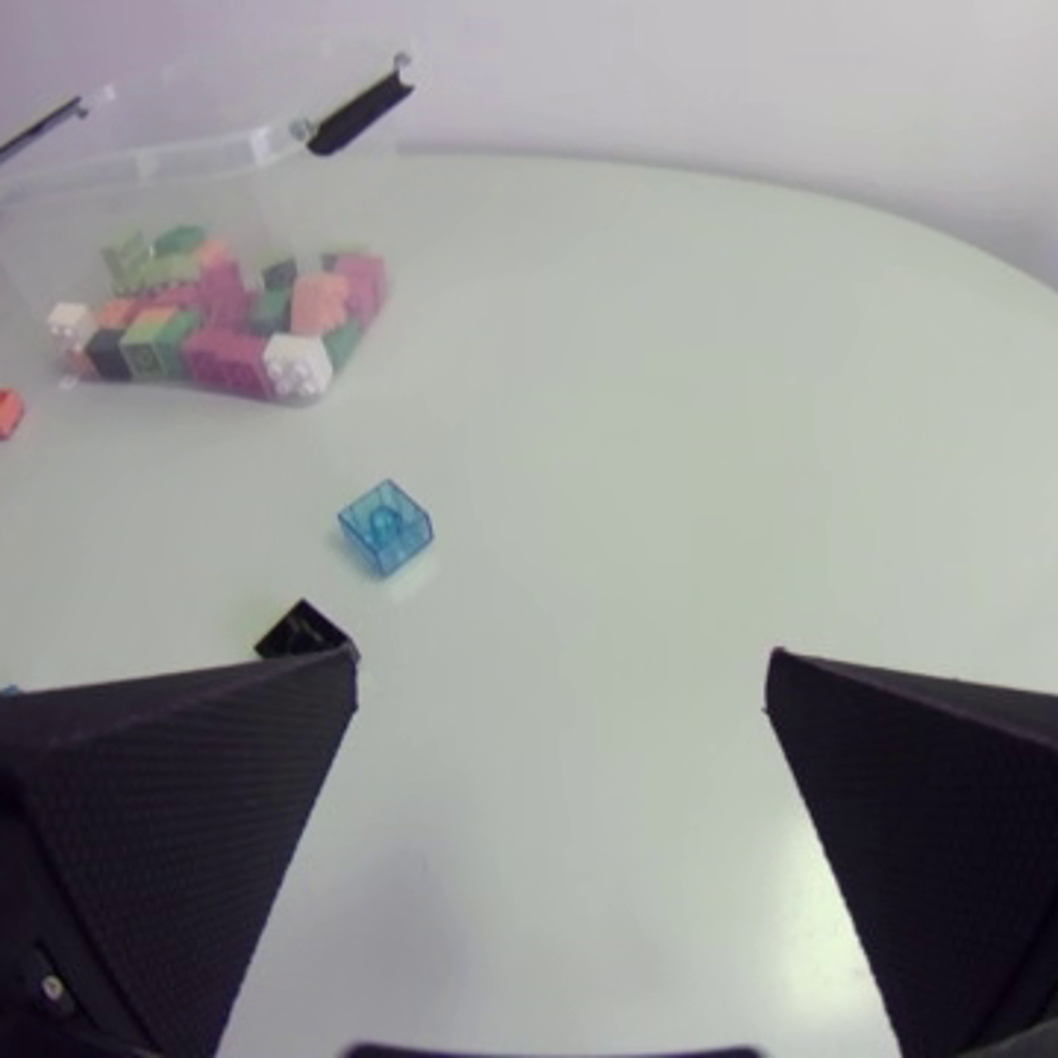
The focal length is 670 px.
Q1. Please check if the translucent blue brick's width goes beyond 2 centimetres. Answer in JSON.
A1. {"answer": true}

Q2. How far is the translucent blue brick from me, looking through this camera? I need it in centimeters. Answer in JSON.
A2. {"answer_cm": 30.1}

